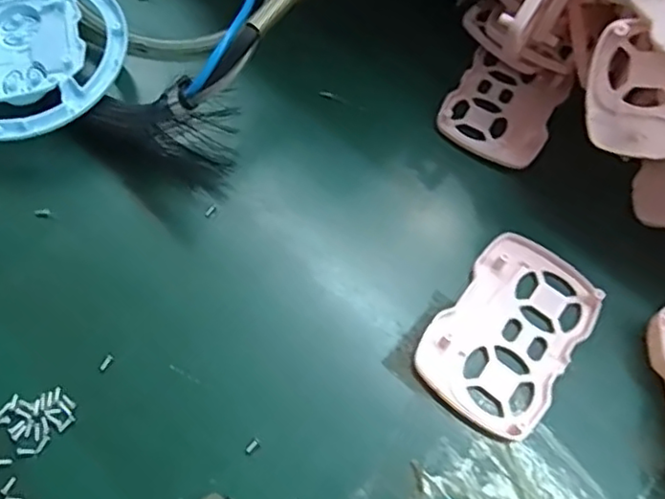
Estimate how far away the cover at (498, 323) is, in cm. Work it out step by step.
Edges: (560, 257), (456, 413)
True span ≈ 8.2 cm
Span in pixels = √((560 − 456)² + (413 − 257)²) = 187 px
Focal length ≈ 630 px
Depth = focal length × true span / span in pixels = 630 × 8.2 / 187 = 27.6 cm
